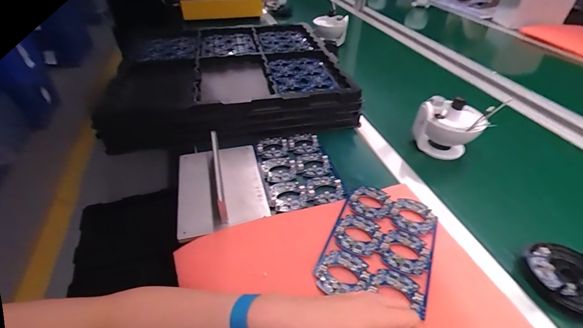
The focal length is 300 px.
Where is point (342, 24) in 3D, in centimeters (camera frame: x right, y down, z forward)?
(17.9, -48.5, 104.0)

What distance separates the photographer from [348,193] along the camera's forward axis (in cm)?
50.9

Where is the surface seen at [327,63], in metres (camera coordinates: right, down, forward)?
(0.093, -0.263, 0.783)

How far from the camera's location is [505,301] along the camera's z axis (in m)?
0.373

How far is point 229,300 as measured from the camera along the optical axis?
324 millimetres

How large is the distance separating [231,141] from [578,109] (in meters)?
1.466

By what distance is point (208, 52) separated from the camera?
2.644ft

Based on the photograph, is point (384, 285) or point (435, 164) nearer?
point (384, 285)

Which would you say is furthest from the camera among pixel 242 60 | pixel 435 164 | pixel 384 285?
pixel 242 60

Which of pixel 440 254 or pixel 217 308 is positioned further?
pixel 440 254

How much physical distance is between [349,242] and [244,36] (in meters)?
0.729

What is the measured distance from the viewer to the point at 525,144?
0.557 meters

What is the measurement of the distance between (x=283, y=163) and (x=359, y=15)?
1.259 metres

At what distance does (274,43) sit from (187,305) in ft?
2.482

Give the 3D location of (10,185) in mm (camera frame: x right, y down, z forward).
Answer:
(-1446, 111, 1537)

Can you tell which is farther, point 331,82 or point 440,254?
point 331,82

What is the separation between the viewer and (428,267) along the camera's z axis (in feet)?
1.298

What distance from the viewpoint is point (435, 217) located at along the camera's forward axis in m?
0.458

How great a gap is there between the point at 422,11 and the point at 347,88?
4.114ft

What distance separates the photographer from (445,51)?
4.991ft

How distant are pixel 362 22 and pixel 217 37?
91.8 centimetres

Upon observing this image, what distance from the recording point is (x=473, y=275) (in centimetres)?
39.5

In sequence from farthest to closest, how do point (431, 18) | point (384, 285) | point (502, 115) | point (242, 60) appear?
point (431, 18) → point (242, 60) → point (502, 115) → point (384, 285)
